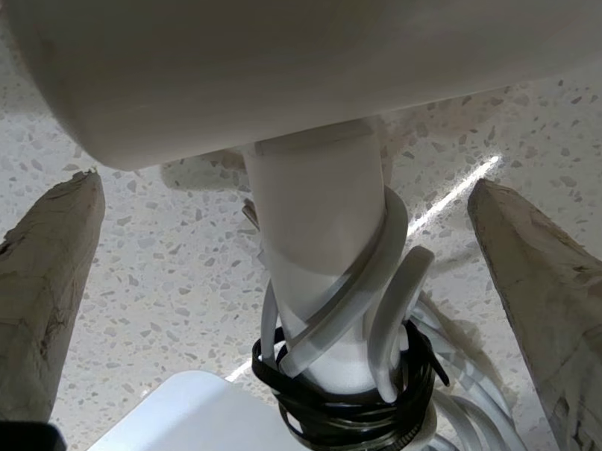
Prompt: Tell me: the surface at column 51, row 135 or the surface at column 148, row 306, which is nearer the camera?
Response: surface at column 51, row 135

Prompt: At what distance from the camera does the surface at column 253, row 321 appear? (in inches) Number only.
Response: 8.8

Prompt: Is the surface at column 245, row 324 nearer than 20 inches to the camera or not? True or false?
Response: True

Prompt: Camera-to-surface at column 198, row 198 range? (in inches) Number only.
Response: 7.4

